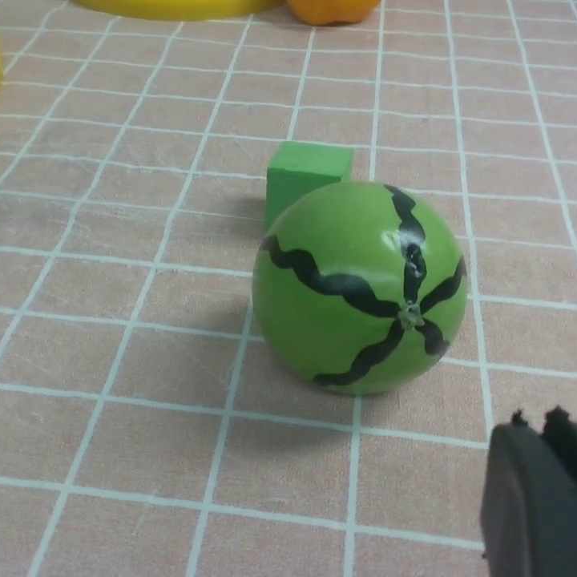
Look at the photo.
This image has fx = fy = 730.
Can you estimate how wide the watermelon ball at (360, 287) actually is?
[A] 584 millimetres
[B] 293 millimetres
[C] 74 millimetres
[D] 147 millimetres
C
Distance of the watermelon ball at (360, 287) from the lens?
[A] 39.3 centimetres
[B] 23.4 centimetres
B
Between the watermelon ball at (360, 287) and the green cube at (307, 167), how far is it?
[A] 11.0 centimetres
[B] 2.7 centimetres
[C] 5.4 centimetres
A
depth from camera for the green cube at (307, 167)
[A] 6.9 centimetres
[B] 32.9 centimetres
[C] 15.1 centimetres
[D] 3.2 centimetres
B
